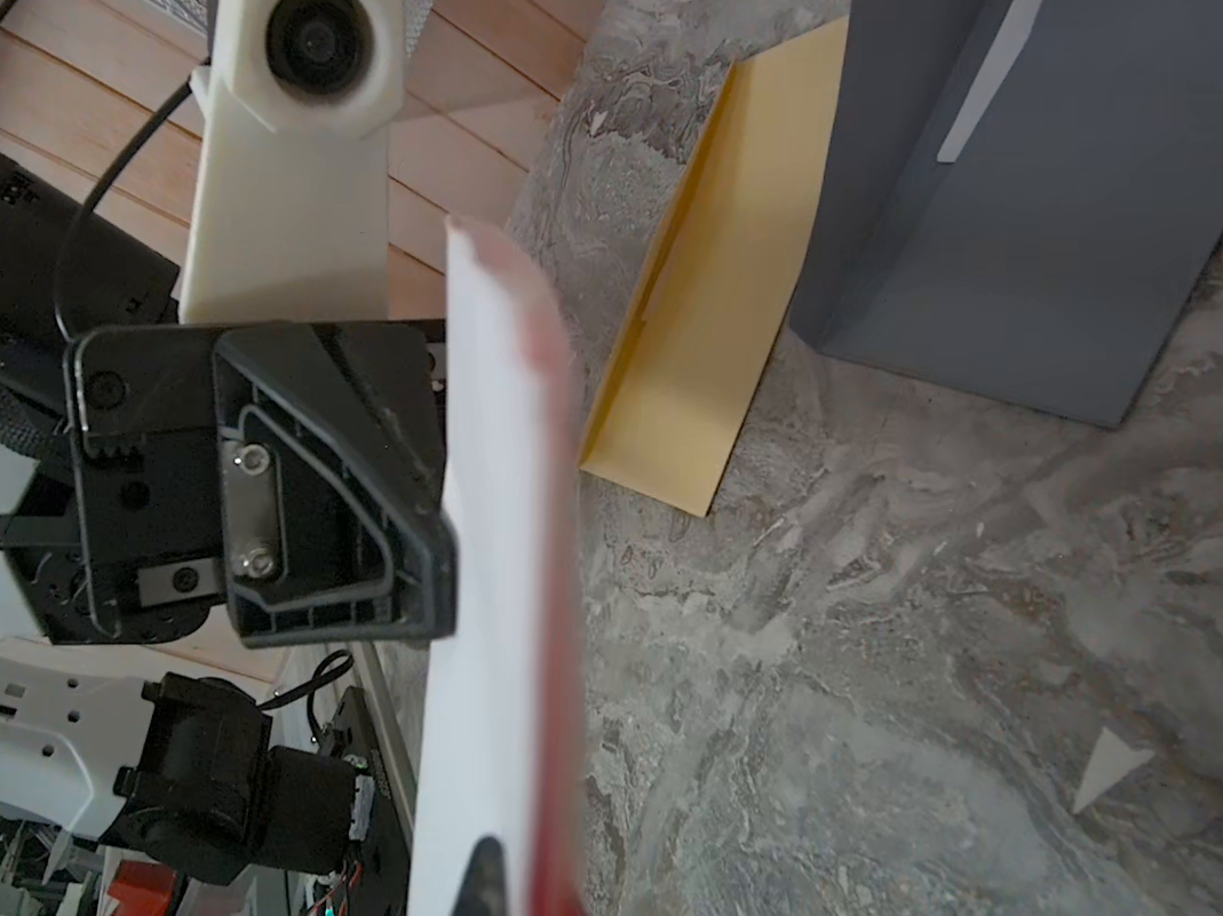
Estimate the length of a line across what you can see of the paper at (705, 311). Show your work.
Actual size ~ 21.9 cm
Opposite edges: (640, 492), (808, 33)
Size in pixels = sqrt((808 - 640)**2 + (492 - 33)**2) = 489 px
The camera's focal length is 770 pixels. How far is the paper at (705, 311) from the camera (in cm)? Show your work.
Depth = focal length * actual size / size in pixels = 770 * 21.9 / 489 = 34.5 cm
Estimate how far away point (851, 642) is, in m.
0.24
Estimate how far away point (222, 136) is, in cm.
15.2
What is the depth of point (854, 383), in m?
0.27
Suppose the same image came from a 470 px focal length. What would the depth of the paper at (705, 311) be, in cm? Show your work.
Depth = focal length * actual size / size in pixels = 470 * 21.9 / 489 = 21.0 cm
